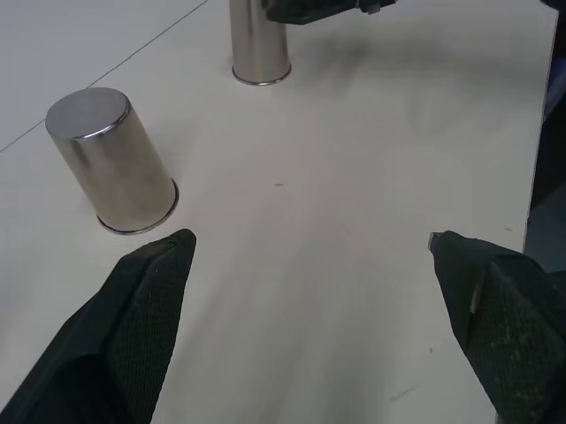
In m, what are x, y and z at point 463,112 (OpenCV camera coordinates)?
(0.155, -0.087, 0.296)

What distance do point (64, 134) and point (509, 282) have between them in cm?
20.4

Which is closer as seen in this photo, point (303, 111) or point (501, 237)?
point (501, 237)

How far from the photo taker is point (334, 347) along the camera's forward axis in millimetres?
188

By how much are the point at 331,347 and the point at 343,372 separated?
14mm

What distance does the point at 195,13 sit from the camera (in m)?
0.41

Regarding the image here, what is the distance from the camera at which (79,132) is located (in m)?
0.18

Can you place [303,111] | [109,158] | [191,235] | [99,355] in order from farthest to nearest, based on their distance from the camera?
[303,111], [109,158], [191,235], [99,355]

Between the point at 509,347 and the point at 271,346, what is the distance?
140 mm

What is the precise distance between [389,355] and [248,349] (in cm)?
7.6

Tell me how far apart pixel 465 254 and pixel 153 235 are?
0.20 meters

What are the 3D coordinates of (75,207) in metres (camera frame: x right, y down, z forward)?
(-0.152, -0.005, 0.253)

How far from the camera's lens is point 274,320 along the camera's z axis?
19.7cm

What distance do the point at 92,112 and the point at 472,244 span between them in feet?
0.64

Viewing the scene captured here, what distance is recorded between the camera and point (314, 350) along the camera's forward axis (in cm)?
18.7

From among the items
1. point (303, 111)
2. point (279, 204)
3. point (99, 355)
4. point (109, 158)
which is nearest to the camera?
point (99, 355)

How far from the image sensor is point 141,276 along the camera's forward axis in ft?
0.23

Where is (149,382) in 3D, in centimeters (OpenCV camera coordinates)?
(-2.7, 3.5, 7.0)

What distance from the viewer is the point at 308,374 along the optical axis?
181 mm

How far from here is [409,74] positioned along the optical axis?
12.90 inches

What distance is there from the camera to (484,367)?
0.246 feet

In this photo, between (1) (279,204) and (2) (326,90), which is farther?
(2) (326,90)

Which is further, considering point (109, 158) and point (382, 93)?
point (382, 93)
